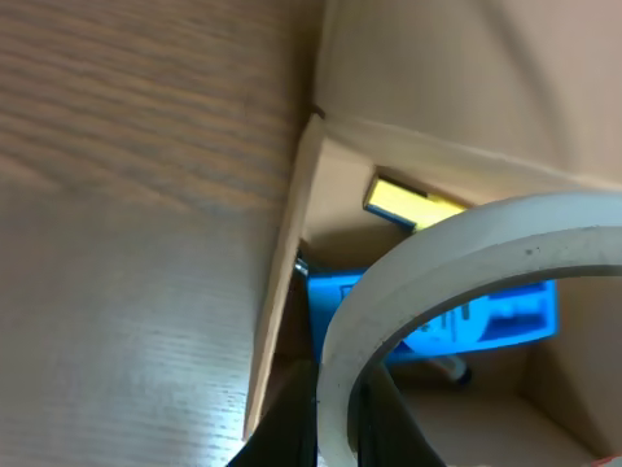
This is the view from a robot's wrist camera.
Distance of pixel x=211, y=129 from the lens? Measure in cm.
Answer: 24.8cm
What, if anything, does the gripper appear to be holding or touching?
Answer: The gripper appears to be holding a grey, ring-shaped object that resembles a roll of tape.
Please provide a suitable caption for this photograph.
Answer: A grey ring is positioned above an open cardboard box containing blue and yellow items on a wooden surface.
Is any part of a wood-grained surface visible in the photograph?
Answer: Yes, a brown wood-grained surface is visible on the left side of the photograph.
Which has the lower depth value, the tape roll located at x=526, y=247 or pixel x=521, y=301?
Answer: the tape roll located at x=526, y=247
Along the viewing direction, how far away is pixel x=407, y=299? Measure in cm.
Answer: 7.8cm
What's the distance from my viewpoint to pixel x=621, y=319? Measure in cm.
Answer: 21.4cm
